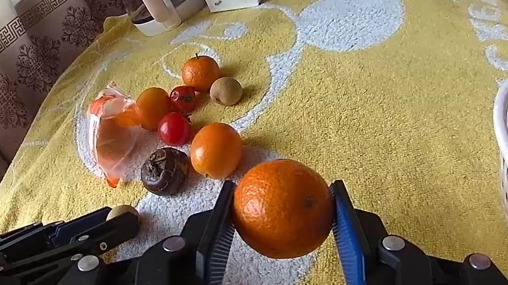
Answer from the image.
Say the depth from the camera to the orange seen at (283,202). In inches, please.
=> Around 3.8 in.
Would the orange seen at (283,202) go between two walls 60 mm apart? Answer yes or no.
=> yes
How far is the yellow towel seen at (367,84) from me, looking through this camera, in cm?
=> The camera is 24.1 cm from the yellow towel seen at (367,84).
